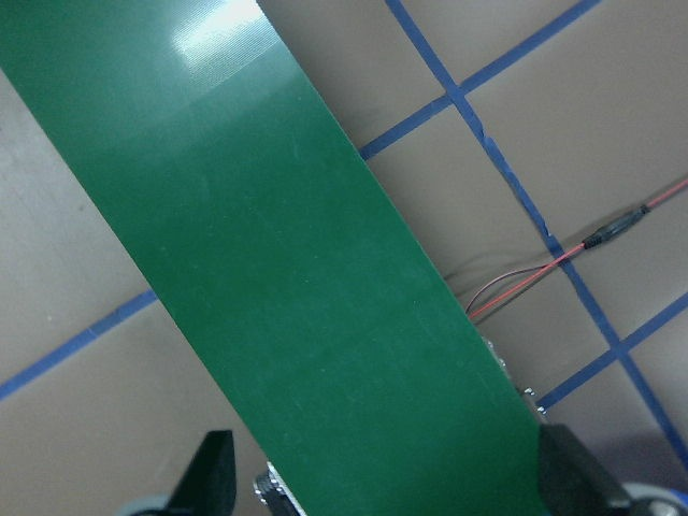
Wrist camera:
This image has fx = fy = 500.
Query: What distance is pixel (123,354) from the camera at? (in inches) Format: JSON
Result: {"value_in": 14.3}
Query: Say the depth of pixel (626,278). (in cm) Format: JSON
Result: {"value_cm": 38.7}
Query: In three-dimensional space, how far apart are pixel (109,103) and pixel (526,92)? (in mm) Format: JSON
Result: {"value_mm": 294}
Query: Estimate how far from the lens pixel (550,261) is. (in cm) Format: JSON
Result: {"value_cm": 38.4}
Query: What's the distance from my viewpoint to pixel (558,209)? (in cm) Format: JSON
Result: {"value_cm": 38.4}
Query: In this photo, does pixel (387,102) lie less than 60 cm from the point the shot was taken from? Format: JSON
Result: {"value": true}
